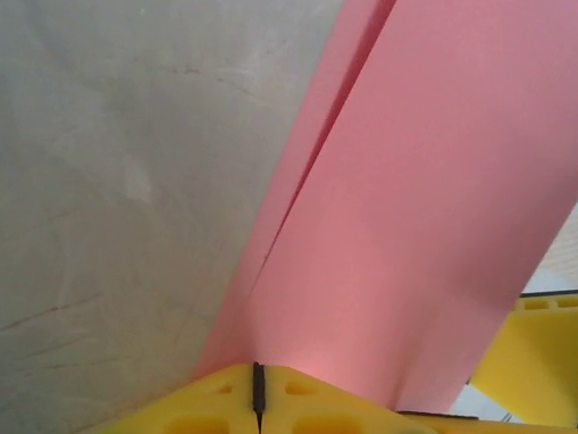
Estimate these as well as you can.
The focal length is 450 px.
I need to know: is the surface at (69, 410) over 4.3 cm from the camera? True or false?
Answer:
True
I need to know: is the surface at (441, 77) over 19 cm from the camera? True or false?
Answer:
False
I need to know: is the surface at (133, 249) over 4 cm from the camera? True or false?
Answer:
True
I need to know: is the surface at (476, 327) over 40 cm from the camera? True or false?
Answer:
False
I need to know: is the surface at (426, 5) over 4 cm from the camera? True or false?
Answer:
True
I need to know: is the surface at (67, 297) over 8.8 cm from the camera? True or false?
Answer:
False
